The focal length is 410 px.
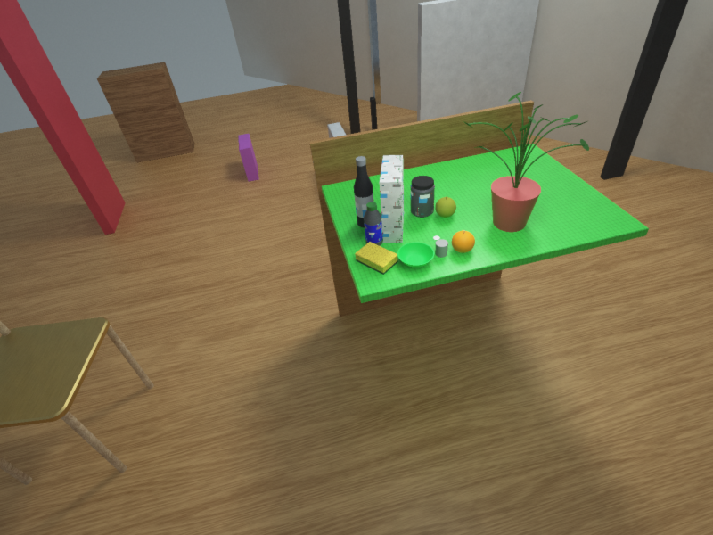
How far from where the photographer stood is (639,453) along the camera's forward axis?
1.525m

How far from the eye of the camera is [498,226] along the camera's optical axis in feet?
4.200

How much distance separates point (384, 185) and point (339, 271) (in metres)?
0.862

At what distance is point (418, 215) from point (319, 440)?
3.234ft

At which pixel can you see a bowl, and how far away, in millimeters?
[415,254], 1226 millimeters

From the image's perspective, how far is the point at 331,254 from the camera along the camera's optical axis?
6.201ft

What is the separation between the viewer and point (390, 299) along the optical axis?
217.0cm

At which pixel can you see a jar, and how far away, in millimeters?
[422, 196], 1312 millimeters

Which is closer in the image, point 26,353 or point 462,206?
point 462,206

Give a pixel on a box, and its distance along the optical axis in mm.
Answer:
(392, 198), 1178 mm

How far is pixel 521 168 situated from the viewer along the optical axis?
3.860 ft

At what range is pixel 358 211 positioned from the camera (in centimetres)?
132.4

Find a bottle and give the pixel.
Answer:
(372,225)

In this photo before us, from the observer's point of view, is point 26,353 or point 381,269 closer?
point 381,269

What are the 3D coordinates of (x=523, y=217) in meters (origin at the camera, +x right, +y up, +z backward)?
(0.494, 0.149, -1.226)

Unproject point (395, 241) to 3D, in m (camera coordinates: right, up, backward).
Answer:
(0.120, 0.081, -1.279)

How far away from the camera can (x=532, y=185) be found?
1228 mm

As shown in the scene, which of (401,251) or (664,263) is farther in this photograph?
(664,263)

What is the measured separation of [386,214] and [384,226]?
0.046 m

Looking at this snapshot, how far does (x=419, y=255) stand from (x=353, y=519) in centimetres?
96.1

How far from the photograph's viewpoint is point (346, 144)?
61.89 inches
